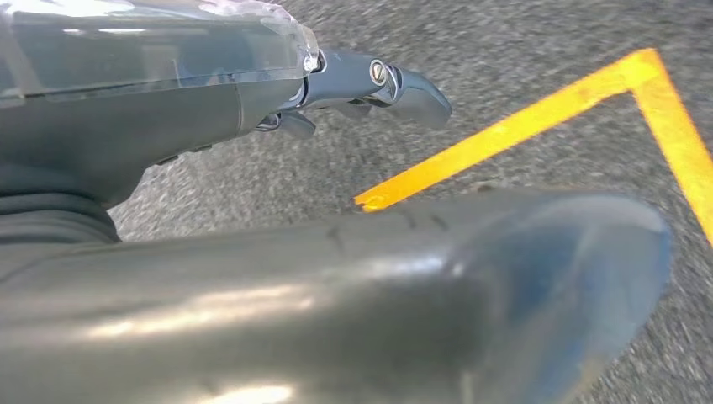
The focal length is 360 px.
is the camera less than 1.1 metres away from the point at 591,162

Yes

Does the point at 592,151 appear deeper in the image than the point at 324,135?

No

From where this photo was taken, how far away is the point at 578,26? Tell me briefly.

0.469 metres or so.

Find the real distance, not the image one, between the point at 676,53 and the point at 592,151. Answer in a sentence.

I'd say 0.144 metres.

How far is the point at 676,53 from where the picture was taken? Tell me briefly.

Looks like 0.433 metres.

